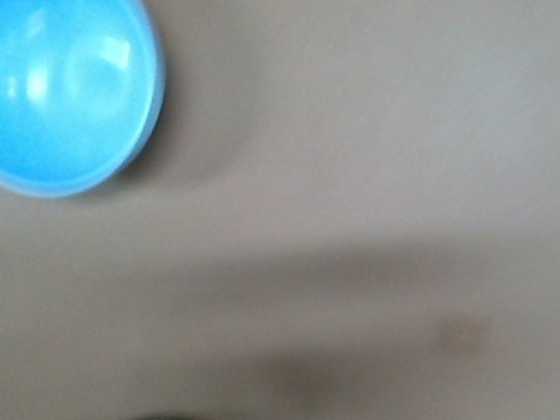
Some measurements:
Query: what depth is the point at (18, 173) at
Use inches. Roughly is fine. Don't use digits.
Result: fourteen inches
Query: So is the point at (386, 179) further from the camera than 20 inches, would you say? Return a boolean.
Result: false
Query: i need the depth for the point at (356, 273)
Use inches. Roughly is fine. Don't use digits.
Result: fourteen inches
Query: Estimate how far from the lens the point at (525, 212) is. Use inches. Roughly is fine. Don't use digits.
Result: thirteen inches
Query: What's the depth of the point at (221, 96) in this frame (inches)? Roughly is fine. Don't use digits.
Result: fifteen inches
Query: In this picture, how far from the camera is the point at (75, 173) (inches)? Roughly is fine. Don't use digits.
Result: fourteen inches
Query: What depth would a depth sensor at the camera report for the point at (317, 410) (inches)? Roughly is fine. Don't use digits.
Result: fifteen inches
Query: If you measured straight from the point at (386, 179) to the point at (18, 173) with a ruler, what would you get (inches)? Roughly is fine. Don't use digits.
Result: nine inches
